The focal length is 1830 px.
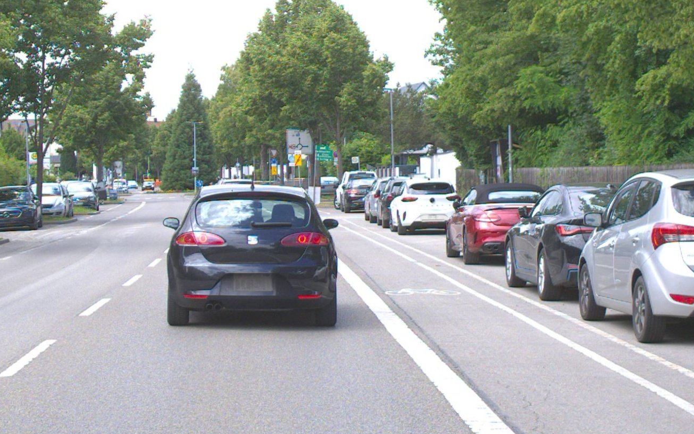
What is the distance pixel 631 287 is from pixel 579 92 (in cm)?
3527

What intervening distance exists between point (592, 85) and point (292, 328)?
2949cm

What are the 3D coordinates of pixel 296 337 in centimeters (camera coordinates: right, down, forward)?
(-48, 114, 1743)

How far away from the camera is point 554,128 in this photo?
56.8 meters

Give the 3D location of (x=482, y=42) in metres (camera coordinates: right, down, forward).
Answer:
(4.84, -6.19, 65.48)

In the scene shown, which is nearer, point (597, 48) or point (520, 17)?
point (597, 48)

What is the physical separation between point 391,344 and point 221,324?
5.65ft

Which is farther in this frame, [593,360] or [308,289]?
[308,289]

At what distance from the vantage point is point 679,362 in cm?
1542

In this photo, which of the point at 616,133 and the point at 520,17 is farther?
the point at 520,17

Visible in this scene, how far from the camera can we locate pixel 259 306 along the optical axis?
17440mm

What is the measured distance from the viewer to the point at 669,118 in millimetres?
39369

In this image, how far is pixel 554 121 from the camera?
5681 centimetres

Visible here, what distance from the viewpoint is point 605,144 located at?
47.2m

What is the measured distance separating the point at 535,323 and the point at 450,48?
51.6 metres

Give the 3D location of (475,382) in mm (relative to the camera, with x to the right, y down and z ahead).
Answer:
(955, 1226, 13682)

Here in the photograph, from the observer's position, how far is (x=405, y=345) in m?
16.6

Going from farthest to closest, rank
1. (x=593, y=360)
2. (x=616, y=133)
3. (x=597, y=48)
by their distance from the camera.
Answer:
(x=616, y=133)
(x=597, y=48)
(x=593, y=360)

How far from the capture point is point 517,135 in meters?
63.9

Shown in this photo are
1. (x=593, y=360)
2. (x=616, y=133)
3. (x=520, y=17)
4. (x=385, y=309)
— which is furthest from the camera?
(x=520, y=17)

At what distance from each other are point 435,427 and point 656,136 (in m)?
29.7

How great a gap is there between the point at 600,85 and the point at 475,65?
22389 mm

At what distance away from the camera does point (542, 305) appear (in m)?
21.9
